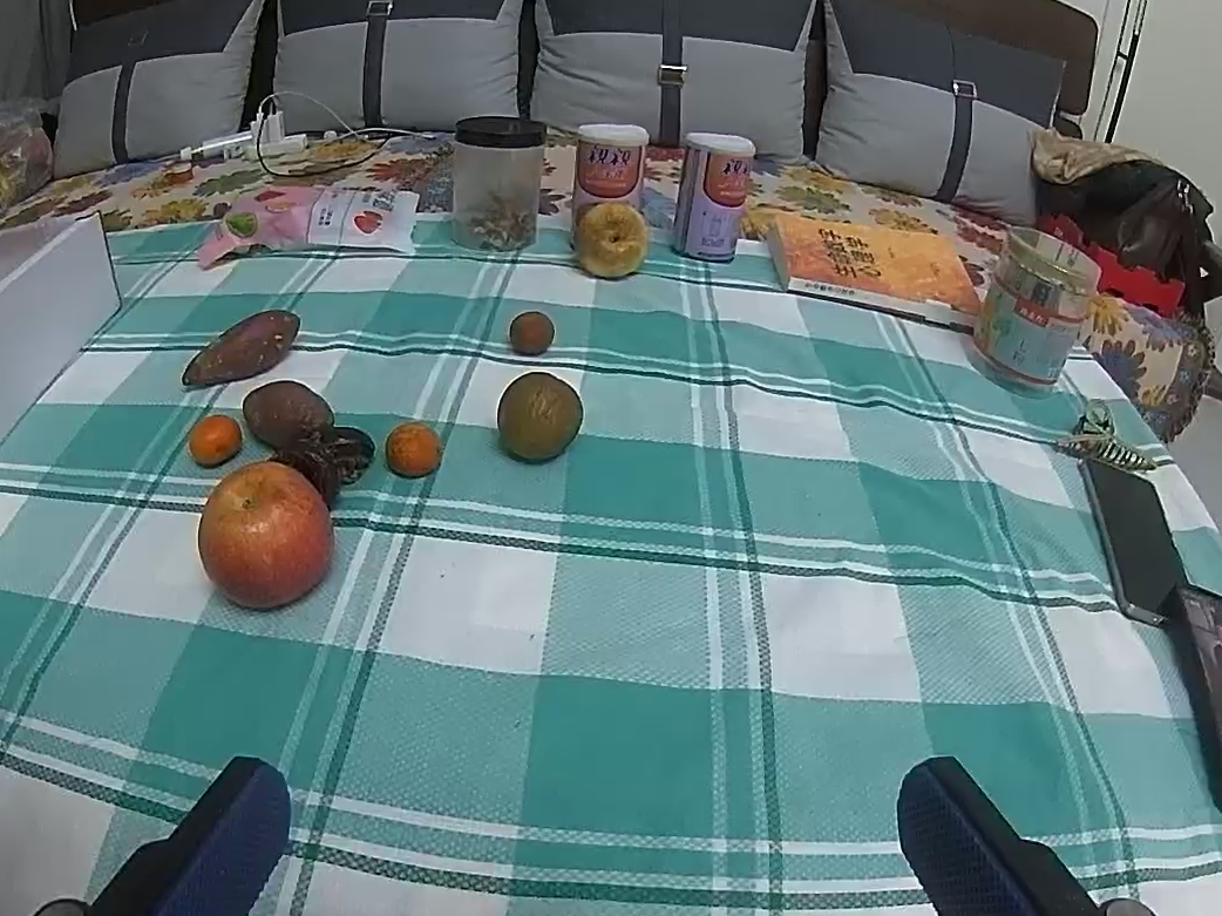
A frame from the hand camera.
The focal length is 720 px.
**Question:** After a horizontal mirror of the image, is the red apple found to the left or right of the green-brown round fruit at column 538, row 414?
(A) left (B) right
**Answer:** (B)

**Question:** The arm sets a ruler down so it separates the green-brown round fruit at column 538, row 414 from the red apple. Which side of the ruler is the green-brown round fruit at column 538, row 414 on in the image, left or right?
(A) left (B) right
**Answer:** (B)

